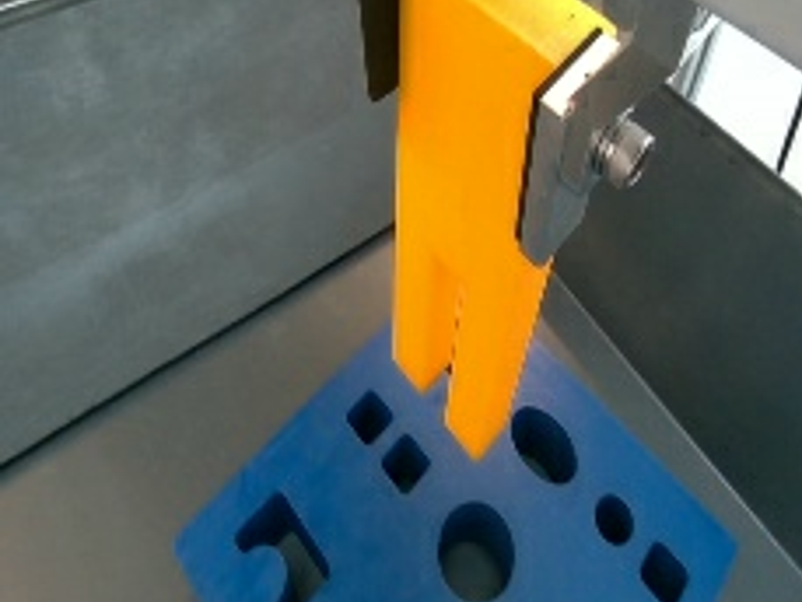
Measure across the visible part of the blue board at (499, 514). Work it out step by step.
True span ≈ 29.6 cm
Edges: (197, 514), (709, 514)
Apparent span = 709 - 197 = 512 px
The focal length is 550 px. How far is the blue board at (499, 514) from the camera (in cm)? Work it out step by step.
Depth = focal length · true span / apparent span = 550 · 29.6 / 512 = 31.8 cm
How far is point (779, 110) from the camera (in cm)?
39.1
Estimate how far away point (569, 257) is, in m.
0.457
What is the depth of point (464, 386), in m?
0.212
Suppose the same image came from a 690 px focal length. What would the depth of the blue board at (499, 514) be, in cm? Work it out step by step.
Depth = focal length · true span / apparent span = 690 · 29.6 / 512 = 39.9 cm
